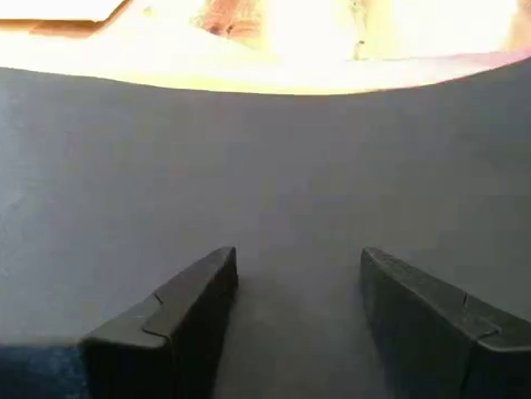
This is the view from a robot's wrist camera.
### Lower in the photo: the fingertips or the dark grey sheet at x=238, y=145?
The fingertips.

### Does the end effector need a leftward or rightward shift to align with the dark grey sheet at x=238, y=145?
Left.

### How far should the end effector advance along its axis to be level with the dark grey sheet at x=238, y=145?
Approximately 52 millimetres.

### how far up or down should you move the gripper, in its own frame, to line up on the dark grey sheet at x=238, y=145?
Up 26 millimetres.

